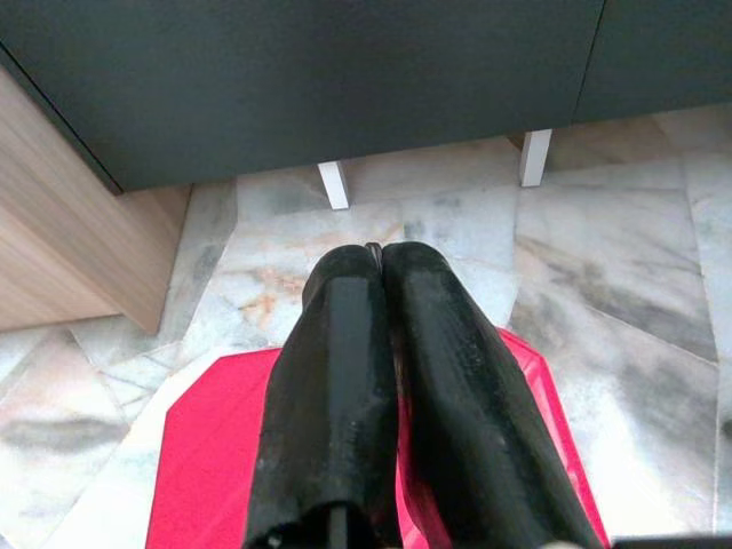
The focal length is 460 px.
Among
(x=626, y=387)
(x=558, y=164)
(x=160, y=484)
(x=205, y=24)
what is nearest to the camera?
(x=160, y=484)

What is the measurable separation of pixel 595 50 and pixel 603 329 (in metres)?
0.43

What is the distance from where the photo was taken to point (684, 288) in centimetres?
78.0

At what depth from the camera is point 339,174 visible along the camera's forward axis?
924 millimetres

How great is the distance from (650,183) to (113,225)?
1027 millimetres

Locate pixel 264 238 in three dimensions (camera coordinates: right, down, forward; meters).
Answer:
(-0.204, -0.069, 1.007)

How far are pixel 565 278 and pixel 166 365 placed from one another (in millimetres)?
756

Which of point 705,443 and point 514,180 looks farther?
point 514,180

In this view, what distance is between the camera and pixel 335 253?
0.08 meters

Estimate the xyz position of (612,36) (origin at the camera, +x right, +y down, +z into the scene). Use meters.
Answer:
(0.348, -0.319, 0.615)

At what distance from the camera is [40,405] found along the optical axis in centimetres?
86.4

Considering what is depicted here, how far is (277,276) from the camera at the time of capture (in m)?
0.94

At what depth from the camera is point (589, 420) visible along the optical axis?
68.9 centimetres

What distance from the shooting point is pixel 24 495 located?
770 millimetres

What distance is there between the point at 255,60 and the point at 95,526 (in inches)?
29.40

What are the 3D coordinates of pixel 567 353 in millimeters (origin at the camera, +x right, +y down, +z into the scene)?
(347, 138, 751)

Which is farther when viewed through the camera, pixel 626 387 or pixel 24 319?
pixel 24 319

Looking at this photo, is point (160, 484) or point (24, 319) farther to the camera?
point (24, 319)

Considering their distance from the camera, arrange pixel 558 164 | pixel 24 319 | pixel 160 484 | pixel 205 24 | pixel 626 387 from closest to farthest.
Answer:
pixel 160 484
pixel 205 24
pixel 626 387
pixel 24 319
pixel 558 164

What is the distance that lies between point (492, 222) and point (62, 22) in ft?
2.48

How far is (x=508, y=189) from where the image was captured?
96.2cm

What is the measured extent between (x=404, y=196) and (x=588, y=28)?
0.48 meters

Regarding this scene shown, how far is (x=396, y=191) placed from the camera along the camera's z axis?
1.01 metres
